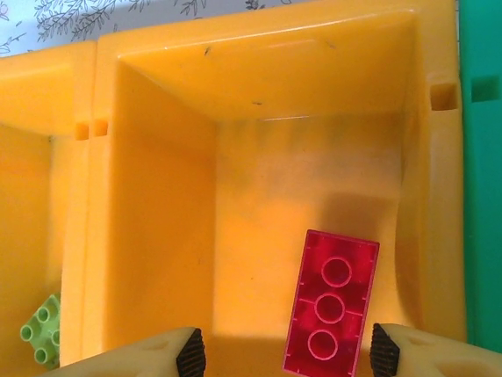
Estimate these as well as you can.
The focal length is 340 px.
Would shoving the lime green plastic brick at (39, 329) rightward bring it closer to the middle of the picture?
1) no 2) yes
2
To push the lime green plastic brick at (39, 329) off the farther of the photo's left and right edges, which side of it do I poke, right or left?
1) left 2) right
1
